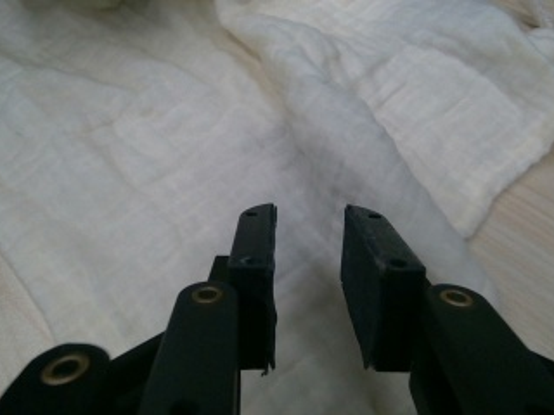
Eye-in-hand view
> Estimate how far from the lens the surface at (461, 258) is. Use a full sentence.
The camera is separated from the surface at (461, 258) by 10.7 centimeters.
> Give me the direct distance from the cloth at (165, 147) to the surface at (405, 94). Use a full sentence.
The straight-line distance between the cloth at (165, 147) and the surface at (405, 94) is 10.6 centimeters.
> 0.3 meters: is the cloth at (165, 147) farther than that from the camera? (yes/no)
no
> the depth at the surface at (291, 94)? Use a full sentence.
Seen from the camera, the surface at (291, 94) lies at a depth of 15.4 centimeters.
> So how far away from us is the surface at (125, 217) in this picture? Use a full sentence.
In this image, the depth of the surface at (125, 217) is roughly 14.0 centimeters.
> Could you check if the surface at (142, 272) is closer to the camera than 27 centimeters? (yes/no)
yes
